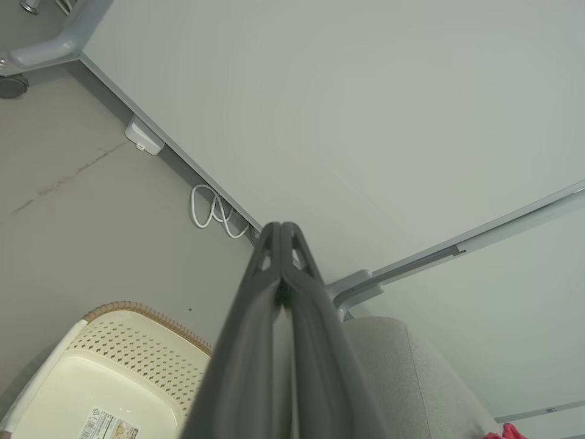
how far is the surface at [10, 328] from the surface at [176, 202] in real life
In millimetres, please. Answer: Approx. 423 mm
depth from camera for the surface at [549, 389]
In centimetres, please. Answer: Approx. 123.0 cm
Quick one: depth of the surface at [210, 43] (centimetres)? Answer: Approx. 59.4 cm
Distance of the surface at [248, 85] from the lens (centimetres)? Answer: Approx. 63.7 cm
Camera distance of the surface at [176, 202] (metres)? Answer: Approx. 0.755 m
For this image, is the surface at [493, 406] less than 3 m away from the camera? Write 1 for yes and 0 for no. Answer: 1
